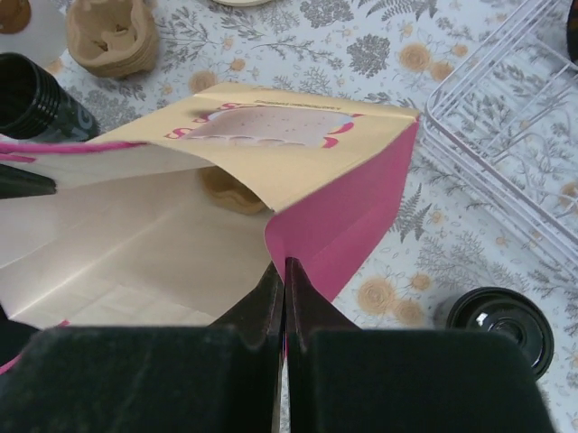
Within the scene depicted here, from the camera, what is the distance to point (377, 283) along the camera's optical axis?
0.430 metres

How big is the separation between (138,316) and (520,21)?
1.837 ft

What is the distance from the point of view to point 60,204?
0.746 ft

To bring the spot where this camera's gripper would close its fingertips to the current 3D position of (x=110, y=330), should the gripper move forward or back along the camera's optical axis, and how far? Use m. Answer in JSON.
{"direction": "back", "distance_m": 0.116}

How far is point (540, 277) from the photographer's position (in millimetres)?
410

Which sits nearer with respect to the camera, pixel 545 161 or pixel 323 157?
pixel 323 157

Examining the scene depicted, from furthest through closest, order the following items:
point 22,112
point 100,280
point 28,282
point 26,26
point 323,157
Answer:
point 26,26 > point 22,112 > point 100,280 > point 28,282 > point 323,157

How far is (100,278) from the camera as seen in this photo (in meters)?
0.257

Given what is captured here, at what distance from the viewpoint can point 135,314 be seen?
0.782 feet

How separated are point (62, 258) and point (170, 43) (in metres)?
0.389

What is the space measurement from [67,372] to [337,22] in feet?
1.782

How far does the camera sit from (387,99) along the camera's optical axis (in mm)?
460

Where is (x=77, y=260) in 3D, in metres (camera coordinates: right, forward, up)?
(-0.151, 0.250, -0.028)

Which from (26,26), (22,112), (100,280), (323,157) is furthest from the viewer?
(26,26)

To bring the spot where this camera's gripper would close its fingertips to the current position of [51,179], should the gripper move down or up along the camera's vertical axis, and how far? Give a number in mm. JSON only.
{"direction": "up", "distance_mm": 41}

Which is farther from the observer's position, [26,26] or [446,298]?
[26,26]

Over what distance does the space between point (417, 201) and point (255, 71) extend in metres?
0.279

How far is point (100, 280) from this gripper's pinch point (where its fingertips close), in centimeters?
17.4

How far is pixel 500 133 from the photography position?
1.438 ft

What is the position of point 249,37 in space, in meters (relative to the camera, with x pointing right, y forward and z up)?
(-0.056, 0.496, 0.258)

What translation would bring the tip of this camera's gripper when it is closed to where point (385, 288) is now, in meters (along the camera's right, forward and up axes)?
(0.117, 0.279, -0.063)

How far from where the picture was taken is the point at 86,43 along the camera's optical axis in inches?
17.96

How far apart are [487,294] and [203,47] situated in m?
0.472

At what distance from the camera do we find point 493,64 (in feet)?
1.481

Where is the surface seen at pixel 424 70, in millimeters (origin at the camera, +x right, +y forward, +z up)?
(177, 461, 196)

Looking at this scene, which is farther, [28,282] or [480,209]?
[480,209]

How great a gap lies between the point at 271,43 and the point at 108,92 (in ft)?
0.801
